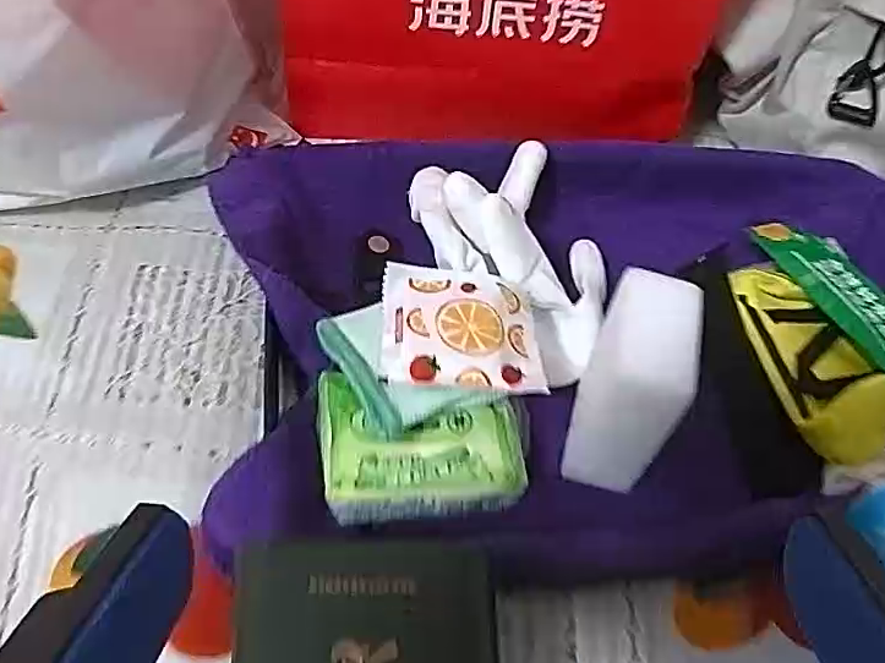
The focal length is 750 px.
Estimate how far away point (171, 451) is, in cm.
28.5
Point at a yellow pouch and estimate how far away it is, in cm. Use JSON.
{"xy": [821, 384], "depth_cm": 31.0}
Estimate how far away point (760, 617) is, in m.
0.277
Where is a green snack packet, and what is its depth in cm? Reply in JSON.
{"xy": [858, 311], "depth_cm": 32.8}
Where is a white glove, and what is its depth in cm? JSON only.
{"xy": [491, 219], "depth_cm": 31.7}
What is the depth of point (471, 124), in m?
0.410
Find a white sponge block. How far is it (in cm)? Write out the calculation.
Pixel: (632, 384)
Edges: (587, 368), (693, 401)
Size in the image = √((693 − 587)² + (401 − 368)²) = 111 px
Physical size ≈ 3.8 cm
Distance = focal length × physical size / size in the image = 750 × 3.8 / 111 = 25.7 cm
